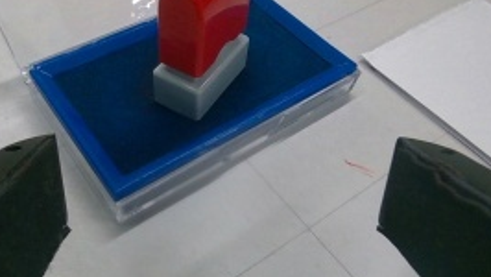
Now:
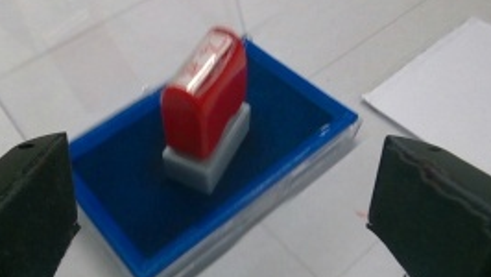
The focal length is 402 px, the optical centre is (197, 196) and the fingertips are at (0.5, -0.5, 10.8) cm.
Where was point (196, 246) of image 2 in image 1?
[178, 171]
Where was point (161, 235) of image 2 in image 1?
[142, 154]
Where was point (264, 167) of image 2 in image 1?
[257, 102]
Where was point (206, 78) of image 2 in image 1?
out of view
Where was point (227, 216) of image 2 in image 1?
[214, 145]
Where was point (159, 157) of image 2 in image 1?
[149, 79]
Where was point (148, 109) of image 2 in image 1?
[142, 36]
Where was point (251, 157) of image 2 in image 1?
[244, 92]
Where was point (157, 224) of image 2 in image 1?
[139, 143]
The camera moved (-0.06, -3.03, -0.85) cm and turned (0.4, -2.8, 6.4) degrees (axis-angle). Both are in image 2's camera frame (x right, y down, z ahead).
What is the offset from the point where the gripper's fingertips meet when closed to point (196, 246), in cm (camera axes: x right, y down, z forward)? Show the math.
Same point in image 1: (178, 171)
Lens distortion: small
Without the rotation = (178, 171) rotated by (-0.4, 2.8, -6.4) degrees = (195, 175)
Parallax in y = 175 − 246 = -71 px
Pixels from centre = 175 − 196 = -21 px
Depth = (focal length × move down − pixels from centre × move ahead) / parallax = (402 × (-3.03) − (-21) × (-0.85)) / (-71) = (-1218.06 − 17.85) / (-71) = -1235.91 / (-71) = 17.4 cm
Right of the camera = (x − centre x) × depth / focal length = (196 − 197) × 17.4 / 402 = 0.0 cm
Down from the camera = (y − centre y) × depth / focal length = (246 − 196) × 17.4 / 402 = 2.2 cm
Offset = (right, down, depth) − fingertips = (0.0, 2.2, 17.4) − (0.5, -0.5, 10.8) = (-0.5, 2.7, 6.6) cm
Is that point where the fingertips would close? no
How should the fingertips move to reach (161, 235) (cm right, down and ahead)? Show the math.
Same point in image 1: (142, 154)
Lens distortion: small
Without the rotation = (142, 154) rotated by (-0.4, 2.8, -6.4) degrees = (158, 162)
Parallax in y = 162 − 235 = -73 px
Pixels from centre = 162 − 196 = -34 px
Depth = (focal length × move down − pixels from centre × move ahead) / parallax = (402 × (-3.03) − (-34) × (-0.85)) / (-73) = (-1218.06 − 28.9) / (-73) = -1246.96 / (-73) = 17.1 cm
Right of the camera = (x − centre x) × depth / focal length = (161 − 197) × 17.1 / 402 = -1.5 cm
Down from the camera = (y − centre y) × depth / focal length = (235 − 196) × 17.1 / 402 = 1.7 cm
Offset = (right, down, depth) − fingertips = (-1.5, 1.7, 17.1) − (0.5, -0.5, 10.8) = (-2.0, 2.2, 6.3) cm
Is that point where the fingertips would close? no
